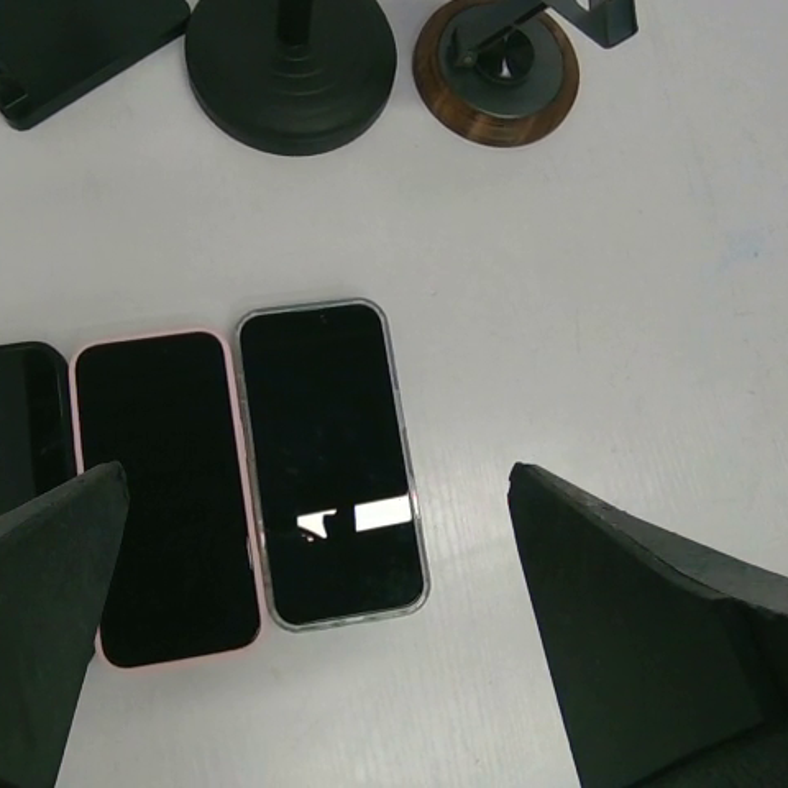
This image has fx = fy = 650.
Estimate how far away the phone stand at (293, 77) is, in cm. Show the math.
True span ≈ 10.6 cm
Endpoints: (191, 77), (393, 77)
Span in pixels = 393 − 191 = 202 px
Depth = focal length × true span / span in pixels = 650 × 10.6 / 202 = 34.1 cm
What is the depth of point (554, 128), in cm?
35.3
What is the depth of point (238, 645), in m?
0.283
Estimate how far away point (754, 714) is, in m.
0.065
